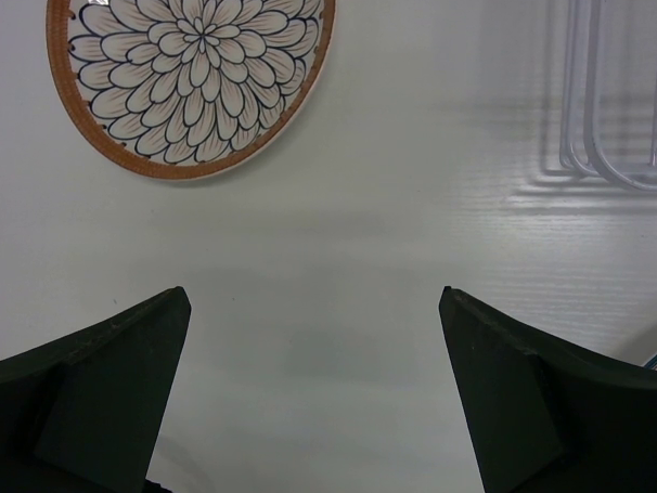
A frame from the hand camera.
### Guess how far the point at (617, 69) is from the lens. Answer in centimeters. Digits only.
23.6

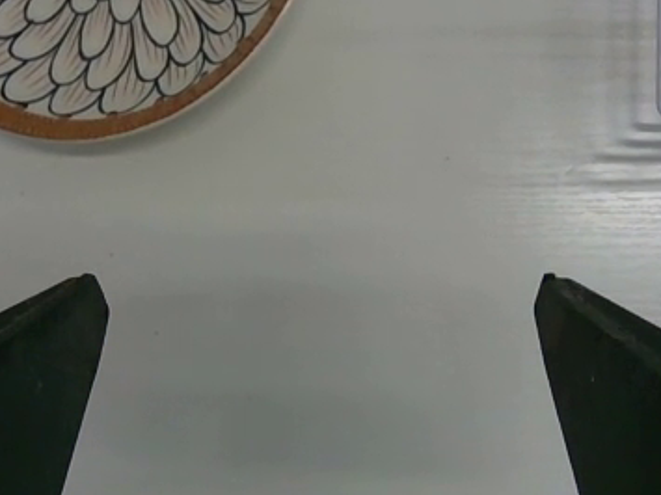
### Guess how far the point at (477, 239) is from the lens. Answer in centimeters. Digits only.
30.0

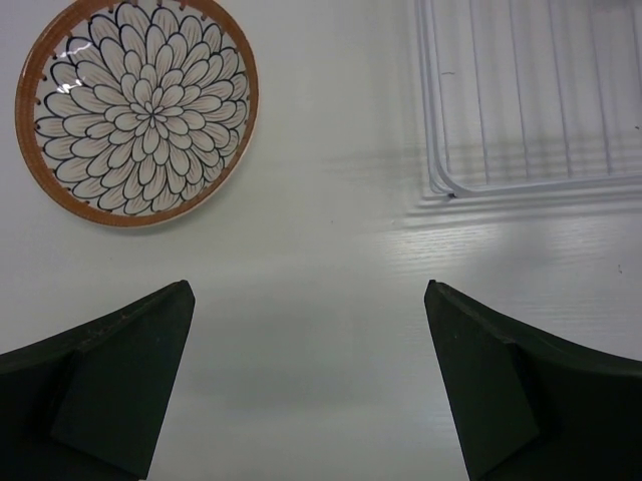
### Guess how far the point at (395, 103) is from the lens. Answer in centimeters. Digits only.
33.1

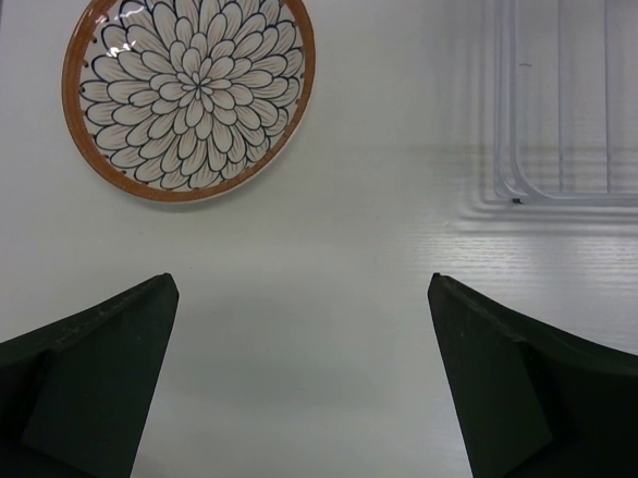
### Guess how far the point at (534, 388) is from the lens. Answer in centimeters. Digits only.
7.8

